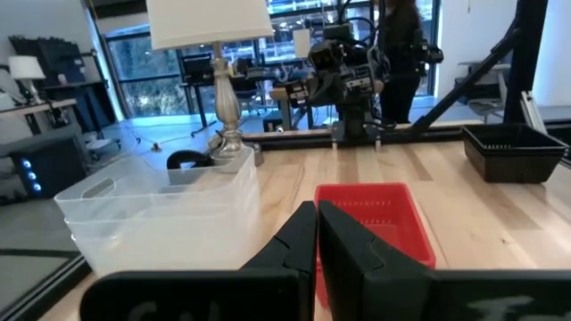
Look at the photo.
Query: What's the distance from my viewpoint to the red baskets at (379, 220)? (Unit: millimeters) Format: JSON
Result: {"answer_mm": 384}
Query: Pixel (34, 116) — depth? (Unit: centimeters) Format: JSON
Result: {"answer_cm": 314.9}
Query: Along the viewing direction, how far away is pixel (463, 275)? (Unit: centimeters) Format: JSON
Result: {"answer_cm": 3.5}
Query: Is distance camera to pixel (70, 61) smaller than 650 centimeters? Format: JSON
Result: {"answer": true}
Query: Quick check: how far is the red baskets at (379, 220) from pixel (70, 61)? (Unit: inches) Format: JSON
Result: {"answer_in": 195.0}
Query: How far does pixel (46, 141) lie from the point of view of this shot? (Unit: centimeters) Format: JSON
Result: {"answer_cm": 300.7}
